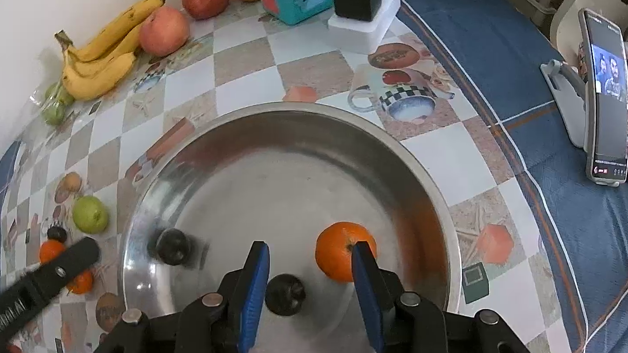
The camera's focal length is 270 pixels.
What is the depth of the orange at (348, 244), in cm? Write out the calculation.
True span: about 3.6 cm
Edge pixels: (322, 271), (365, 228)
Span in pixels = sqrt((365 - 322)^2 + (271 - 228)^2) = 61 px
Depth = focal length * true span / span in pixels = 270 * 3.6 / 61 = 15.9 cm
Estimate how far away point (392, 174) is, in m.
0.17
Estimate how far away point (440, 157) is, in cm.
18.9
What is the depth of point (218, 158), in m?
0.21
